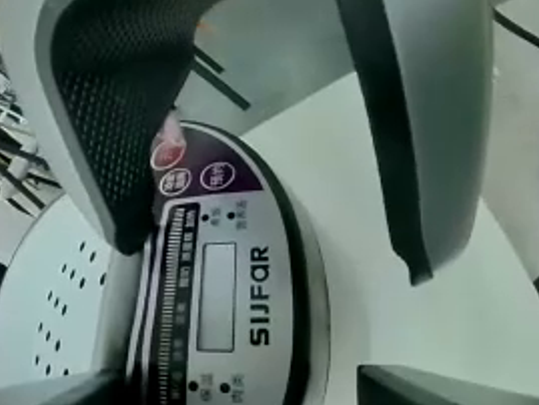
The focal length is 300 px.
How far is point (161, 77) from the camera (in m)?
0.123
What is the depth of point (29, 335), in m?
0.271
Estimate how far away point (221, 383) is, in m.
0.091
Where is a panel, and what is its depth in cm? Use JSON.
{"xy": [217, 319], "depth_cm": 10.1}
